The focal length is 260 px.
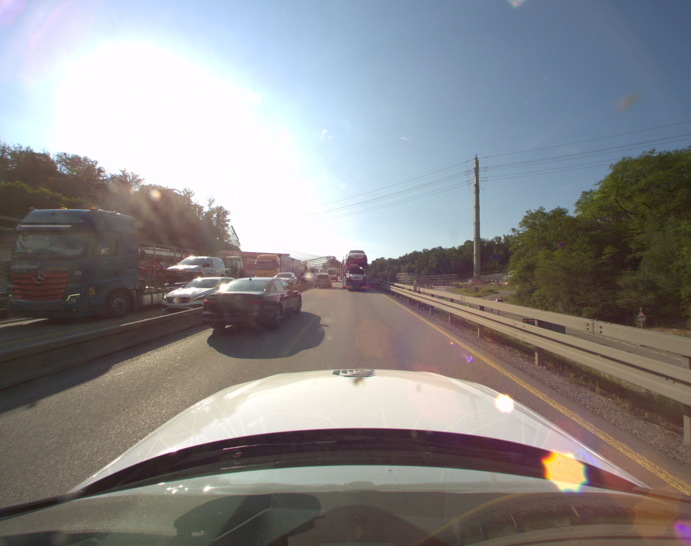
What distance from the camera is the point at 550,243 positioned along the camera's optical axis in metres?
59.3

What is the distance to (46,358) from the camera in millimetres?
3996

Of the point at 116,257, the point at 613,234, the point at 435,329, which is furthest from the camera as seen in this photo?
the point at 613,234

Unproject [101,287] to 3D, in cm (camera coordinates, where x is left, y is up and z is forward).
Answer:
(832, -54, 866)

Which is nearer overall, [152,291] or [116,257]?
[116,257]

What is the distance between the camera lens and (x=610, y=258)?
50.4 meters

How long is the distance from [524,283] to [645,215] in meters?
21.0

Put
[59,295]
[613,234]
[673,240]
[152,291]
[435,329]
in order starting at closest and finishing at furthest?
1. [435,329]
2. [59,295]
3. [152,291]
4. [673,240]
5. [613,234]

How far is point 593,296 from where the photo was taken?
36384 millimetres

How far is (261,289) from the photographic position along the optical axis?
656cm

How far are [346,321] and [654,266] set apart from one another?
43.5 m

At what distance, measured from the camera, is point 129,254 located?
9798 mm

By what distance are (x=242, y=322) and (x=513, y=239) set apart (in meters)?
86.0

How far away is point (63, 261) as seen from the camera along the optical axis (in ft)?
26.5

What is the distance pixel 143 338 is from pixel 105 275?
4.95 metres

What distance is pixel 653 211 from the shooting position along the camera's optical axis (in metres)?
37.6

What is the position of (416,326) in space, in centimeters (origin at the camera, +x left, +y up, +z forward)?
(-189, -156, 741)

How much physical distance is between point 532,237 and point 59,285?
76.8 m

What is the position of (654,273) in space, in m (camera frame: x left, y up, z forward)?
(-36.62, -0.29, 31.12)

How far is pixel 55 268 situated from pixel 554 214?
267 feet

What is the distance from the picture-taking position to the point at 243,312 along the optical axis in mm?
5606

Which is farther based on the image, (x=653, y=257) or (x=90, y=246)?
(x=653, y=257)

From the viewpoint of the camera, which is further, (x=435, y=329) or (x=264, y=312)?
(x=435, y=329)
